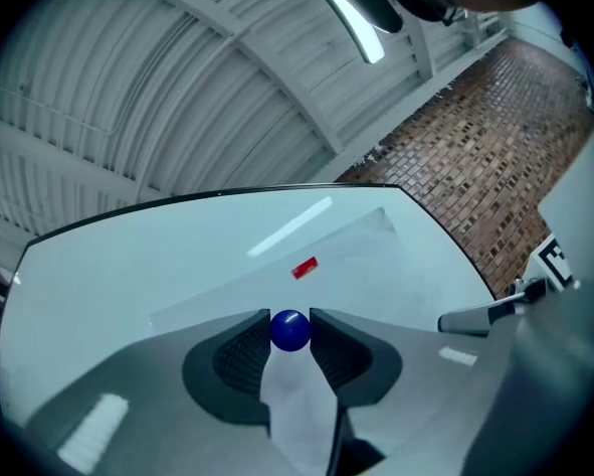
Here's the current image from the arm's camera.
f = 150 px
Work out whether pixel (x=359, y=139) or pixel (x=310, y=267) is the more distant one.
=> Pixel (x=359, y=139)
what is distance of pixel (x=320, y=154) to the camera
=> About 149.8 cm
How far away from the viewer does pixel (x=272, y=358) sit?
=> About 11.9 cm
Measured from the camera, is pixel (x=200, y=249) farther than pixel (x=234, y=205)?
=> No
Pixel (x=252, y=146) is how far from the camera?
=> About 118.7 cm
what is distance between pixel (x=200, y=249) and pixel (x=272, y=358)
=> About 14.7 cm
